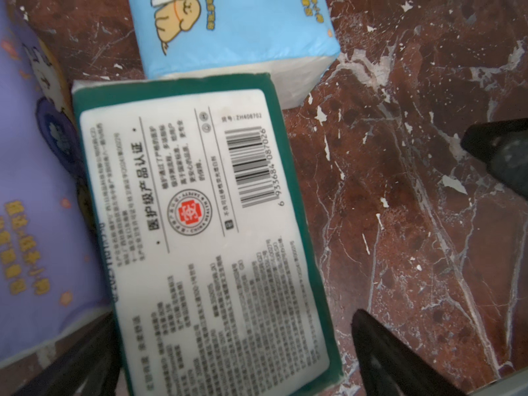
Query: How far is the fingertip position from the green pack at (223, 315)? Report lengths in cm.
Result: Around 1.3 cm.
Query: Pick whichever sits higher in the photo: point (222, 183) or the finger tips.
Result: Point (222, 183).
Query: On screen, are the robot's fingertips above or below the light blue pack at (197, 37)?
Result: Below.
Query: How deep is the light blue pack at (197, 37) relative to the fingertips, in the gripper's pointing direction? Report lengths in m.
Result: Around 0.054 m.
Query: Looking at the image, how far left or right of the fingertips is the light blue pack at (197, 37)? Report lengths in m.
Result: Left by 0.019 m.
